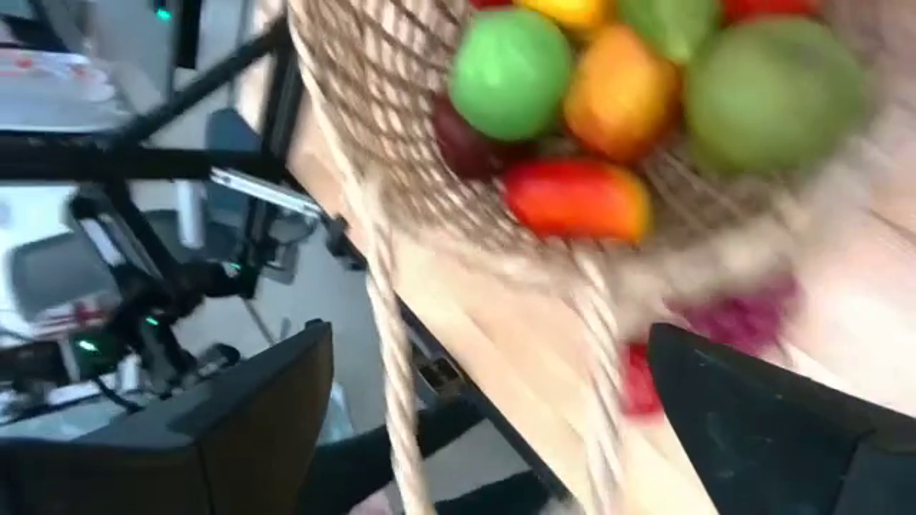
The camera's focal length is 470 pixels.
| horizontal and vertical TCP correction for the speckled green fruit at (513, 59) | 2.5cm to the right / 7.1cm up. |
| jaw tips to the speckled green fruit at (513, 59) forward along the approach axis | 21.1cm. |
